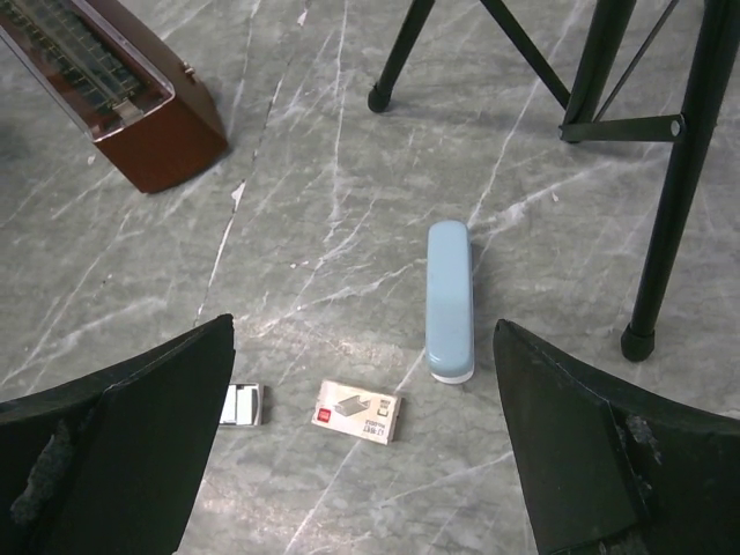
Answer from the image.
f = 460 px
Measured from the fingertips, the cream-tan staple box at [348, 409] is 17.1 cm away.
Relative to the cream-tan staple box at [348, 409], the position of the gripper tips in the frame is higher.
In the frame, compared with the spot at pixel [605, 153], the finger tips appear lower.
